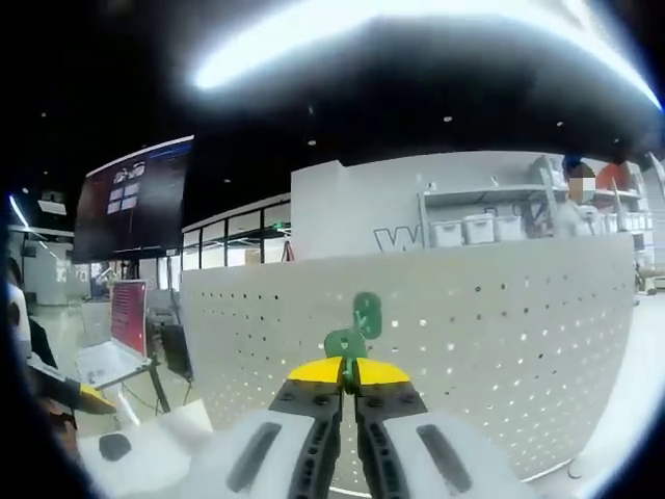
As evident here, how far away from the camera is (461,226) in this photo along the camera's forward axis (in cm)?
189.3

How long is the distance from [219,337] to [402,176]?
2.87 meters

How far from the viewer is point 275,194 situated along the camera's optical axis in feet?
12.75

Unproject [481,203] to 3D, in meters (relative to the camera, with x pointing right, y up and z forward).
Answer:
(1.628, 0.626, 2.233)

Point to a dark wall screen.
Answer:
(130, 198)

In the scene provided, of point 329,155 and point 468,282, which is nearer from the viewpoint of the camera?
point 468,282

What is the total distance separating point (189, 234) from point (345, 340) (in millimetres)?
6602

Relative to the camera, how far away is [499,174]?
2.25 meters

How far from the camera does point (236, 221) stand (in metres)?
4.41

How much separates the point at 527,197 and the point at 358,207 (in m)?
2.23

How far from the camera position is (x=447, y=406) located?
16.7 cm

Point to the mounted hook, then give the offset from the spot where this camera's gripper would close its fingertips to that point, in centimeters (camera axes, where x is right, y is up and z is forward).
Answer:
[366,313], offset (0.8, 0.1, 7.3)

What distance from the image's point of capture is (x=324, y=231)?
9.396ft

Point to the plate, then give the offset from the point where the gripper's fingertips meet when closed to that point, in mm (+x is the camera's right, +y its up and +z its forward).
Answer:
[499, 344], offset (132, -28, 29)

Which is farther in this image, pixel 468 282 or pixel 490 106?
pixel 490 106

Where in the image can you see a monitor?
[127, 318]

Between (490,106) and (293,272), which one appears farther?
(490,106)

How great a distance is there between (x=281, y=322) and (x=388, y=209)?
2685mm

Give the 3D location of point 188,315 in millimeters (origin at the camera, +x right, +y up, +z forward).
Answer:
(-275, -105, 302)

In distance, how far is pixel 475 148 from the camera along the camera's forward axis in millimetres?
2411

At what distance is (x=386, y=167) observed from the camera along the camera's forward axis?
2.79m
